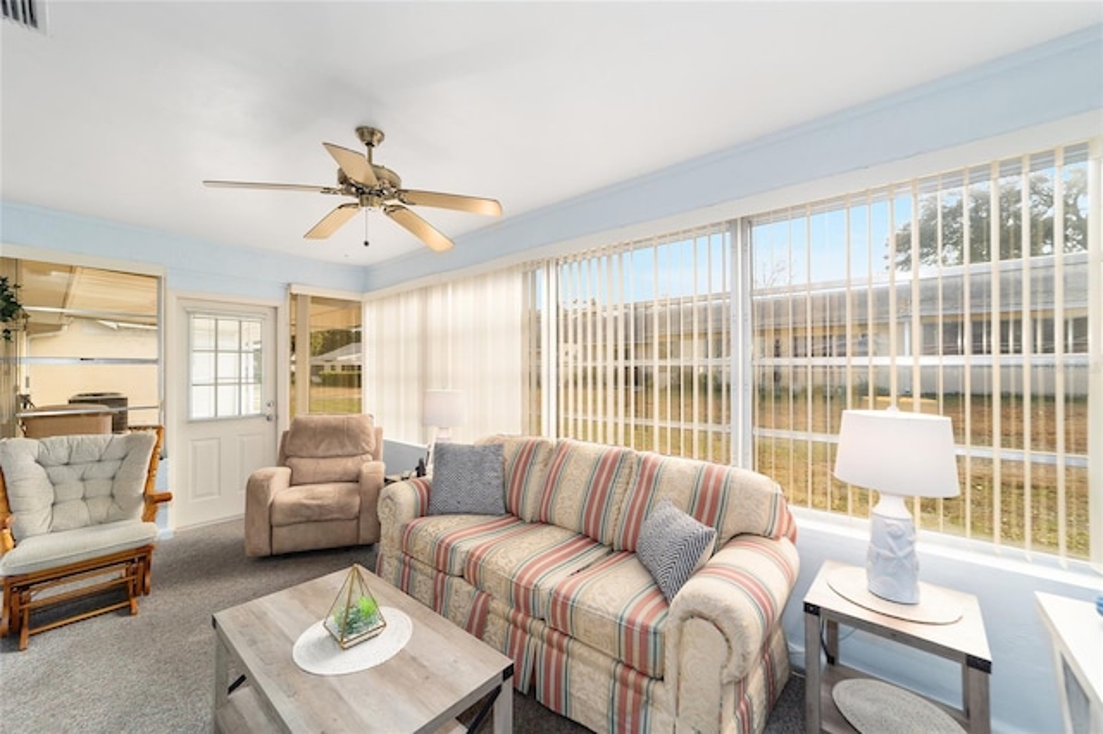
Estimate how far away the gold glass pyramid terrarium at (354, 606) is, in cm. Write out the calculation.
Opposite edges: (348, 569), (378, 634)
Real size ≈ 25.5 cm
Size in pixels = √((378 - 348)² + (634 - 569)²) = 72 px
Focal length ≈ 440 px
Distance = focal length × real size / size in pixels = 440 × 25.5 / 72 = 155.8 cm
